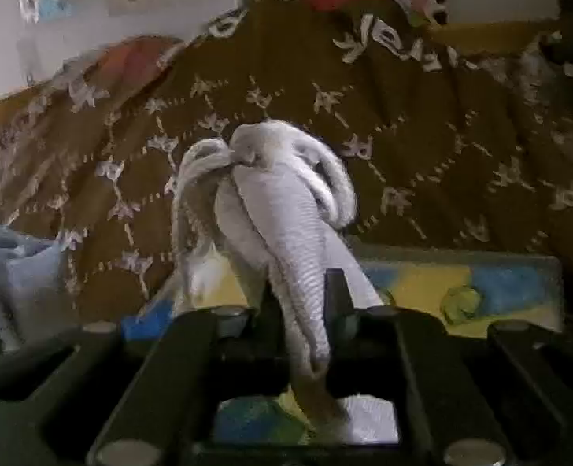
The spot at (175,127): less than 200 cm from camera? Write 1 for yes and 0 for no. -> 1
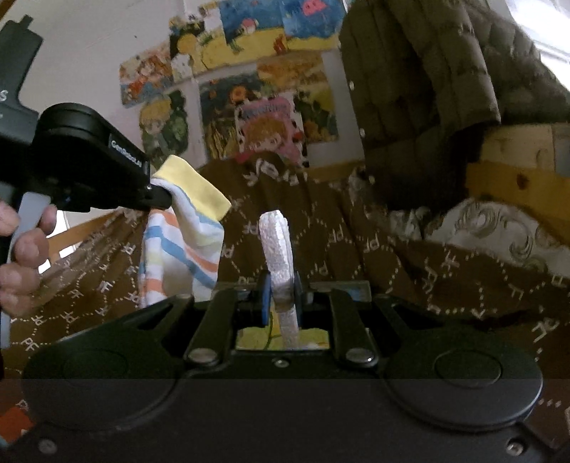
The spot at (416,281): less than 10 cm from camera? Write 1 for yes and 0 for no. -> 0
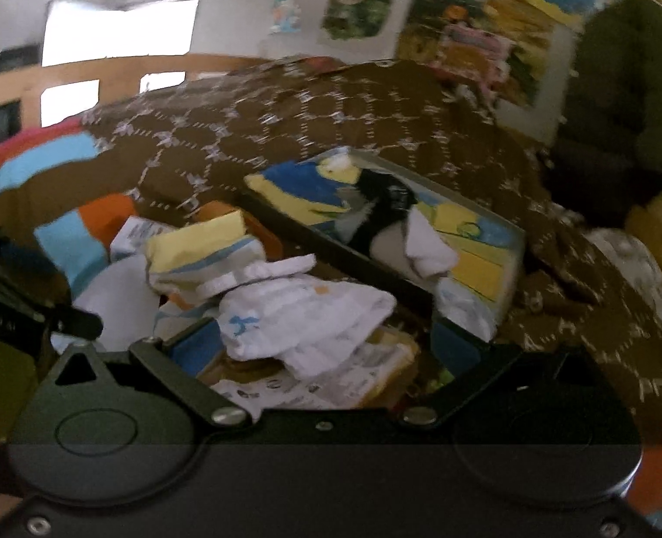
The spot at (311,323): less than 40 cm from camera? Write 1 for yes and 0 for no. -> 1
